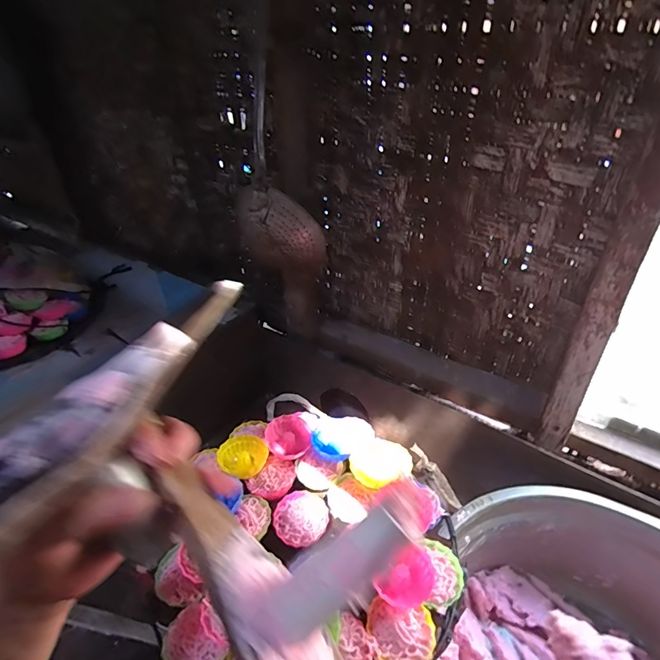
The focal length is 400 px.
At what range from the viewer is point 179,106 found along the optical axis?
0.92m

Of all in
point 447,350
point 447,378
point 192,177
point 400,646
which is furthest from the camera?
point 192,177

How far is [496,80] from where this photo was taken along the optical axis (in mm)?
579

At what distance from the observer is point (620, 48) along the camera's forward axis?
48.8cm

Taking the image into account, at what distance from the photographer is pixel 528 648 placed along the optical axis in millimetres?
545

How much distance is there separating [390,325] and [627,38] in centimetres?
58.5

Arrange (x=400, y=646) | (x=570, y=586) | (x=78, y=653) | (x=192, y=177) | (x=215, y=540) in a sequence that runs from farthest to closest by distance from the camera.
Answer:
(x=192, y=177) → (x=570, y=586) → (x=78, y=653) → (x=400, y=646) → (x=215, y=540)

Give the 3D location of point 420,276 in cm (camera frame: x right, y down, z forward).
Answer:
(18.0, -10.8, 80.4)

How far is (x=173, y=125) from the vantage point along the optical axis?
0.95 meters

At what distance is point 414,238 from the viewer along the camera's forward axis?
2.543 feet

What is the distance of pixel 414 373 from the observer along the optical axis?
793 mm

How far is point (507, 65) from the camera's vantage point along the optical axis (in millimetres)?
563

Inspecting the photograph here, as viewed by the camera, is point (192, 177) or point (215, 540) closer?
point (215, 540)

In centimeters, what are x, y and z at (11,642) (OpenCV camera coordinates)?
(-17.8, 17.4, 22.4)

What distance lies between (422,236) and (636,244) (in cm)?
35.0

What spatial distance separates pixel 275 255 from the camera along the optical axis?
73.6 cm

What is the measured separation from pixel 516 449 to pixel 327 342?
1.417ft

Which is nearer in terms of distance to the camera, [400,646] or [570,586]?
[400,646]

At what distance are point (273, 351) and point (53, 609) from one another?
85.9 centimetres

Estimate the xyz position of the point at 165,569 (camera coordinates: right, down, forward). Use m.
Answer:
(-0.165, 0.240, 0.403)

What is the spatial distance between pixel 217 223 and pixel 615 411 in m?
0.97

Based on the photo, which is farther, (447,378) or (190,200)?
(190,200)

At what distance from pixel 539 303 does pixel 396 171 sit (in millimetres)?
338
